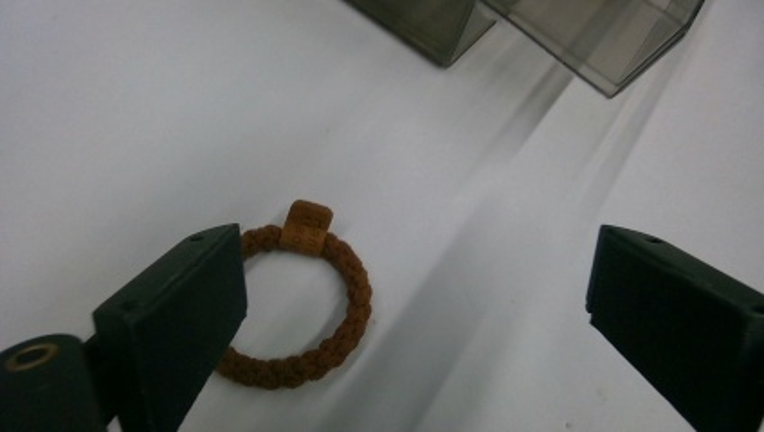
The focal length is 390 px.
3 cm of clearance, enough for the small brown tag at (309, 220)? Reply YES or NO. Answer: YES
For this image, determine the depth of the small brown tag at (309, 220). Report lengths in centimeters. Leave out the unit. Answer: 12.9
